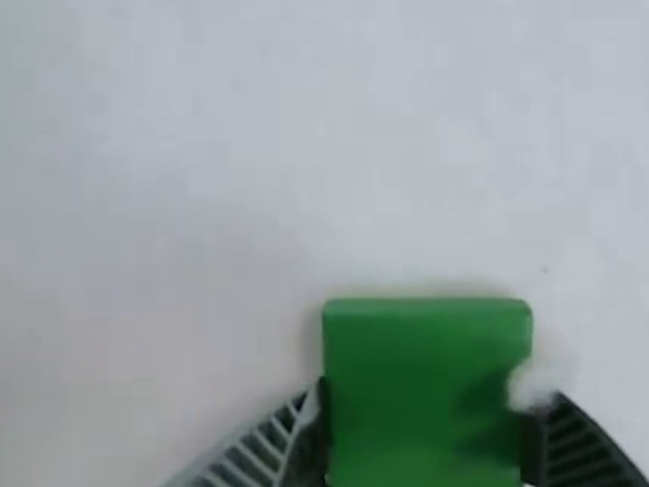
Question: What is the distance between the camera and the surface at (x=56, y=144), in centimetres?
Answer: It's 12.2 cm away.

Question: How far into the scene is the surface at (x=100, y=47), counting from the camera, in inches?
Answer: About 4.7 in from the camera.

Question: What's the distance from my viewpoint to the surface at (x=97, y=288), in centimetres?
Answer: Its depth is about 12.6 cm.

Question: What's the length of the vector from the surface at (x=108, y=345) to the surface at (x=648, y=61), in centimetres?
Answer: roughly 10.5 cm

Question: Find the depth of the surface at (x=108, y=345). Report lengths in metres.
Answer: Around 0.127 m.

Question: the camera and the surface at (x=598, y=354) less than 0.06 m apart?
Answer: nope

